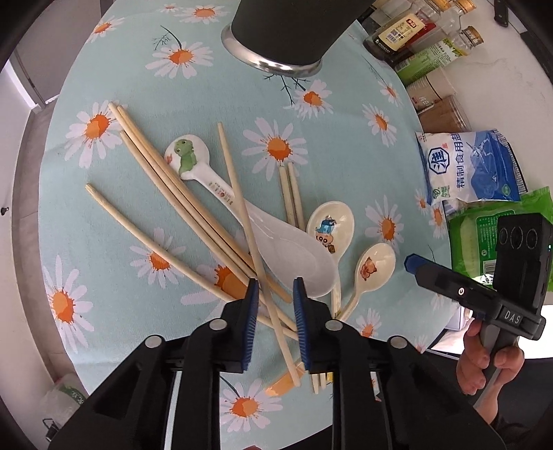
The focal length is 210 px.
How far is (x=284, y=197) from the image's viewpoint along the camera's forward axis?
153 millimetres

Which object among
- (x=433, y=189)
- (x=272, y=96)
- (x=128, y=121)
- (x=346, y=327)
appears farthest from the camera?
(x=433, y=189)

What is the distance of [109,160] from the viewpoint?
107 millimetres

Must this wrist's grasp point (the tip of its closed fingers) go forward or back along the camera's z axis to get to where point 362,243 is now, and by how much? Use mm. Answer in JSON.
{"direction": "forward", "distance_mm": 49}

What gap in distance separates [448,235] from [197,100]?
1.234ft

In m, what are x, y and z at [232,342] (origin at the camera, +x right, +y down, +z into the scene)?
(-0.017, 0.041, 0.072)

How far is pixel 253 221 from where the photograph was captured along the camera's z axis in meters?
0.136

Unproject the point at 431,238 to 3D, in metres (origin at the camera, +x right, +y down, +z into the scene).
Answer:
(0.208, 0.009, 0.235)

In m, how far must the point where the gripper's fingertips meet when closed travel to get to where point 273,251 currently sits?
0.023

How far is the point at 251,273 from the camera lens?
0.452 ft

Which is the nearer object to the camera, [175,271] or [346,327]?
[346,327]

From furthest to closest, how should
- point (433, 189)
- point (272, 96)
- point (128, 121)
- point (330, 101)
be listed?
point (433, 189)
point (330, 101)
point (272, 96)
point (128, 121)

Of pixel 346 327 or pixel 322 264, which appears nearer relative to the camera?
pixel 346 327

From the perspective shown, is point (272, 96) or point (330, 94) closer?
point (272, 96)

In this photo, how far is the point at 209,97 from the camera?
0.139 m

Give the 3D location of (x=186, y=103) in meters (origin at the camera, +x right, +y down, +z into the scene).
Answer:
(-0.070, -0.098, 0.131)

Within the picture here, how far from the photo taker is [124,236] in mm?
110

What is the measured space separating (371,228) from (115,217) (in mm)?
205

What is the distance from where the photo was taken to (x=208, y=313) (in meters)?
0.126

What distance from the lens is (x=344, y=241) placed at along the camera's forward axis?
0.162m

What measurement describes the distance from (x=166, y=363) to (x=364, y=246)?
0.567ft

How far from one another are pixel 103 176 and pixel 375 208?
0.230 meters

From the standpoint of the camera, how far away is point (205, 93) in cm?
13.8

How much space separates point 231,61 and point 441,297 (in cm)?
39.9

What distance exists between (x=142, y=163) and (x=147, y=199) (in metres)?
0.025

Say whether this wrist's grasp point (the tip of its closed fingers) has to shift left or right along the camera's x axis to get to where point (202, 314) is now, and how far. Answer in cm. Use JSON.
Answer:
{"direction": "left", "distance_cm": 4.8}

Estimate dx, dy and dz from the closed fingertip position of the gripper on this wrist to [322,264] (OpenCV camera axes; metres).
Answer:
(0.029, -0.014, 0.001)
